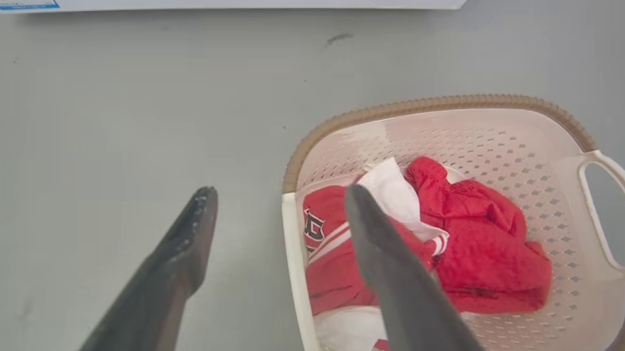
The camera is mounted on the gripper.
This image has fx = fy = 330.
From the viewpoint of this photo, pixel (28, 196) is 36.5 cm away.
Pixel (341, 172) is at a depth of 38.0 cm.
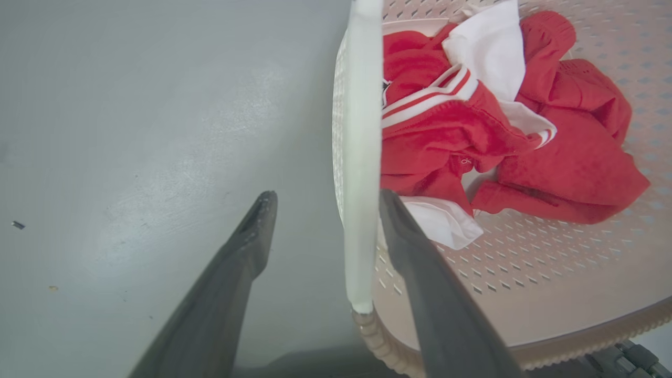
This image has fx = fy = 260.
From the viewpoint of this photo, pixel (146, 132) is 21.7 cm away.
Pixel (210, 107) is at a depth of 22.1 cm.
